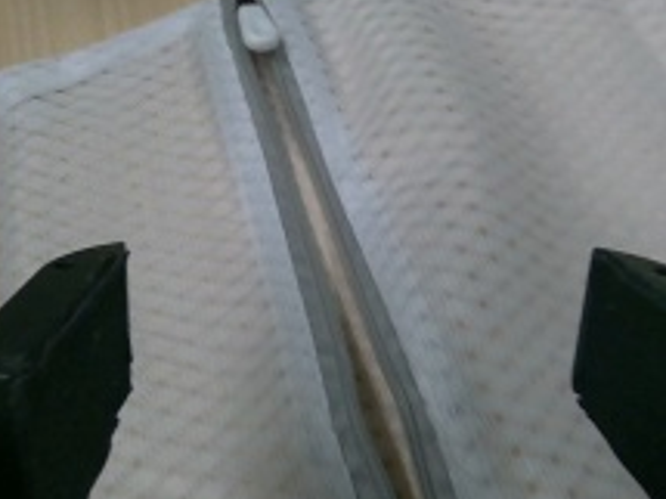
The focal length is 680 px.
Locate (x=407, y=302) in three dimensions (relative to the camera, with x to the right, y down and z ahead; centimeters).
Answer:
(1.7, 1.2, 15.7)

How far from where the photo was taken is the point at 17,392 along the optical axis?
2.64 inches

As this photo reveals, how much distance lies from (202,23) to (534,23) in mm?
101

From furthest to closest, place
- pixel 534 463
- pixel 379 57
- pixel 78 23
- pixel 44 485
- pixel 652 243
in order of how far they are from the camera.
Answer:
pixel 78 23 > pixel 379 57 > pixel 652 243 > pixel 534 463 > pixel 44 485

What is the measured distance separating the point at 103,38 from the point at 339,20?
7.7cm

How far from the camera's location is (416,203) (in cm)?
16.9

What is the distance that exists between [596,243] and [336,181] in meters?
0.066

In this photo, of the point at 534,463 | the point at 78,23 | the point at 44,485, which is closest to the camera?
the point at 44,485

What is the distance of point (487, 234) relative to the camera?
164 mm

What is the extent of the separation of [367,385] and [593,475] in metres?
0.049

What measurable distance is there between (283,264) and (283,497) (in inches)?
2.15

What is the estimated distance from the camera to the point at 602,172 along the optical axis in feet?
0.588

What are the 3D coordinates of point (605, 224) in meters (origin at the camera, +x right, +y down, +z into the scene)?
(0.067, -0.006, 0.172)

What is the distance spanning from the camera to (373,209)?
17.1cm

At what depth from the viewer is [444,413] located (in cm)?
14.4

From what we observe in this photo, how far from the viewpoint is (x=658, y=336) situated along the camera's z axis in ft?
0.279

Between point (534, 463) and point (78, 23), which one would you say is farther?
point (78, 23)

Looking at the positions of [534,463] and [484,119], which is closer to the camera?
[534,463]

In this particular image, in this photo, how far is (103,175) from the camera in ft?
0.600

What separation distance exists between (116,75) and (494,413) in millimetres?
145

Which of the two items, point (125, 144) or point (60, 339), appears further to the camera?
point (125, 144)

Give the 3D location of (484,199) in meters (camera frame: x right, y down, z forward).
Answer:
(0.037, -0.012, 0.168)

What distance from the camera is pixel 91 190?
0.591ft
